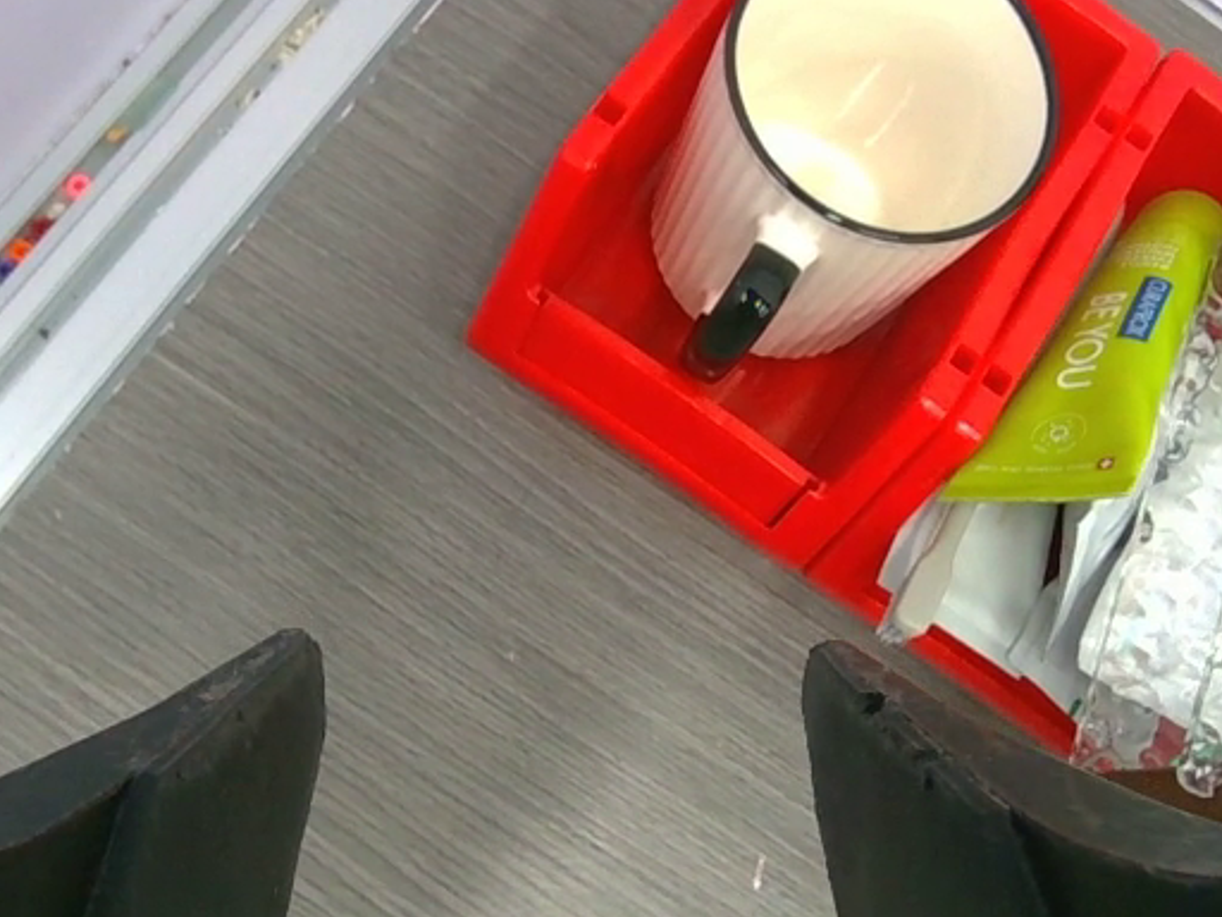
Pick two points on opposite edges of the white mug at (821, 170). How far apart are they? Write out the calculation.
Actual span: about 9.7 cm
Edge pixels: (667, 170), (1039, 170)
Span in pixels = 1039 - 667 = 372 px
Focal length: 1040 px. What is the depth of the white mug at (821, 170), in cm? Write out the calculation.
Depth = focal length * actual span / span in pixels = 1040 * 9.7 / 372 = 27.1 cm
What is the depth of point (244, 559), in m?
0.31
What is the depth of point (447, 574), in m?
0.32
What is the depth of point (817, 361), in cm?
33.7
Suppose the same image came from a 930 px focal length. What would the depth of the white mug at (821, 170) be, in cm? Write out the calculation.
Depth = focal length * actual span / span in pixels = 930 * 9.7 / 372 = 24.2 cm
